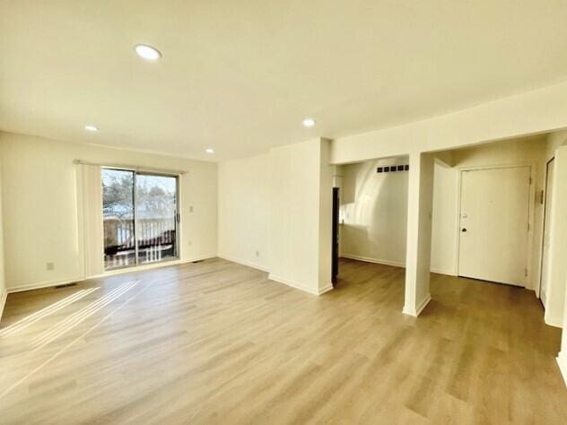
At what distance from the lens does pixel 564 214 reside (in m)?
2.69

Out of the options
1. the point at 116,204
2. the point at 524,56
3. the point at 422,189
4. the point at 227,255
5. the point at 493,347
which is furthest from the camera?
the point at 227,255

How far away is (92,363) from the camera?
208cm

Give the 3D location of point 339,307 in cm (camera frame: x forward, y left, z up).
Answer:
(324, -76, -128)

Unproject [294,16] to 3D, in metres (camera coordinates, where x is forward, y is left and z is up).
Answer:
(1.25, -0.06, 1.03)

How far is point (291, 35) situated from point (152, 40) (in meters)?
0.84

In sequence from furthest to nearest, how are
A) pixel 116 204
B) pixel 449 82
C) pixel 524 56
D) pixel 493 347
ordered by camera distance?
pixel 116 204, pixel 493 347, pixel 449 82, pixel 524 56

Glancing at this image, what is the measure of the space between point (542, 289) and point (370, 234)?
9.50 feet

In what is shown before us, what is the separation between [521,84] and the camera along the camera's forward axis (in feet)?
6.52

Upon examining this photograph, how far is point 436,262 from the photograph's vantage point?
473 cm

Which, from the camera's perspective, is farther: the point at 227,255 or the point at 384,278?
the point at 227,255

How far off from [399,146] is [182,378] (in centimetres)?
335

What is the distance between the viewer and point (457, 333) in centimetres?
259

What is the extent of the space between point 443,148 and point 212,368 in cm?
327

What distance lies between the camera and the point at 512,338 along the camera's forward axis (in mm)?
2473

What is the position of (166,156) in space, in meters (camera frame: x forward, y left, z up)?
(5.18, 2.53, 1.21)

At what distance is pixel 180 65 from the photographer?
1.73 meters

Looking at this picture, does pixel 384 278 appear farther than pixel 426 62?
Yes

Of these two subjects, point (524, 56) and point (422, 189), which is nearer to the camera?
point (524, 56)

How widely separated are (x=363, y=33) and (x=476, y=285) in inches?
175

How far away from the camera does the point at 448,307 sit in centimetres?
322

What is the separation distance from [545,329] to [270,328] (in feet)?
9.95

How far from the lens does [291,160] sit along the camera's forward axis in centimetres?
406
